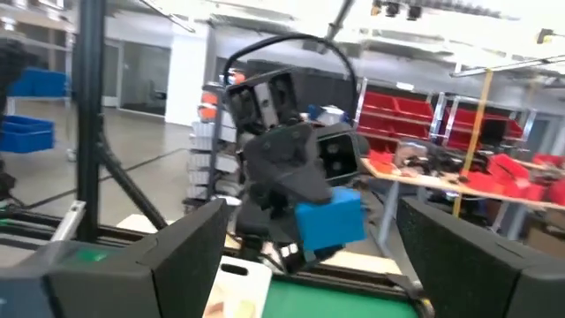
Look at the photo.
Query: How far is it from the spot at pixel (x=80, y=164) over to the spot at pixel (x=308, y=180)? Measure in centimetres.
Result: It comes to 57.0 centimetres.
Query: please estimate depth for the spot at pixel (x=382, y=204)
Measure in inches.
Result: Roughly 140.6 inches.
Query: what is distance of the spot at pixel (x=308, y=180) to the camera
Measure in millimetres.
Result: It's about 192 millimetres away.
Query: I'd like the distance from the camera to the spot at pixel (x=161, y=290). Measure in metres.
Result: It's 0.060 metres away.
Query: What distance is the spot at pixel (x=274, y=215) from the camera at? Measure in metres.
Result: I'd say 0.255 metres.
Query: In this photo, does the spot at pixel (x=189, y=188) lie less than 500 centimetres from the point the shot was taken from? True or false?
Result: true
